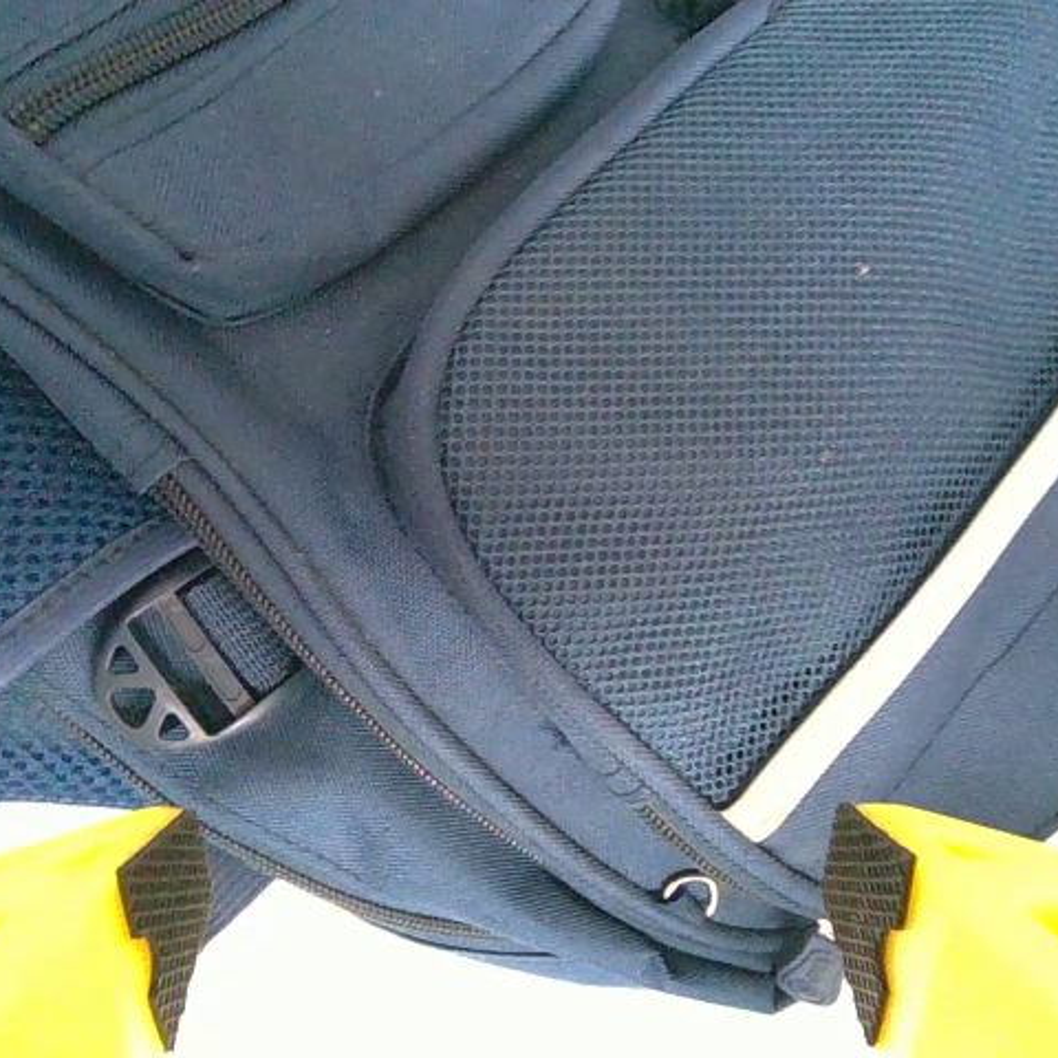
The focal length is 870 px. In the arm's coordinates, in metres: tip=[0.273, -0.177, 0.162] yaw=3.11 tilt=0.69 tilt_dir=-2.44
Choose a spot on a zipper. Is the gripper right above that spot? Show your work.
Zipper: at (93, 78)
Spot straight below the gripper: (302, 721)
Error right in the picture ≈ -0.035 m
Error up in the picture ≈ 0.101 m
Picture right, in the arm's axes = (cos(yaw), sin(yaw)) = (cos(3.11), sin(3.11)) = (-1.000, 0.032)
Picture up, in the arm's axes = (-sin(yaw), cos(yaw)) = (-0.032, -1.000)
Move = error right × picture right + error up × picture up = -0.035 × (-1.000, 0.032) + 0.101 × (-0.032, -1.000) = (0.032, -0.102) m
New position = tip + move = (0.273, -0.177) + (0.032, -0.102) = (0.305, -0.279) m
Length of the move = √(0.032² + (-0.102)²) = 0.107 m
Lined up (within 0.02 m)? 0.107 ≥ 0.02, so no
